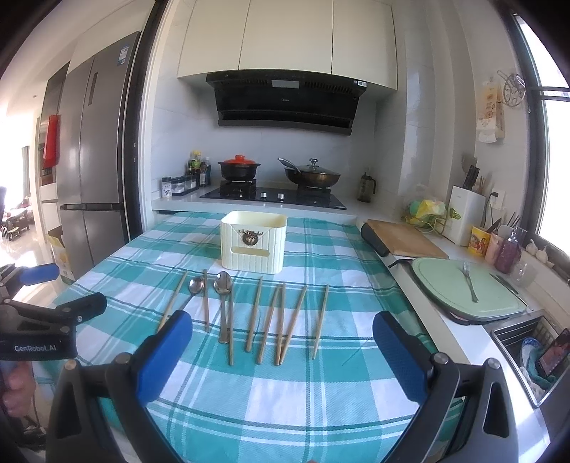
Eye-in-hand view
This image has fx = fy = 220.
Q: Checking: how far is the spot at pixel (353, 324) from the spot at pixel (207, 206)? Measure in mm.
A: Around 837 millimeters
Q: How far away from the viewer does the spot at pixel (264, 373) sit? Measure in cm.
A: Around 28.2 centimeters
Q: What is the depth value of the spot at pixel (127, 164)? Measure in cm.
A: Around 83.3 centimeters
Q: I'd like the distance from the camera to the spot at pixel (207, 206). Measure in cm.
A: Around 98.2 centimeters
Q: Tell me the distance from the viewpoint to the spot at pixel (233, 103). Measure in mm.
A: Around 1141 millimeters
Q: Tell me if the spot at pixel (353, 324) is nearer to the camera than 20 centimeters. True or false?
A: False
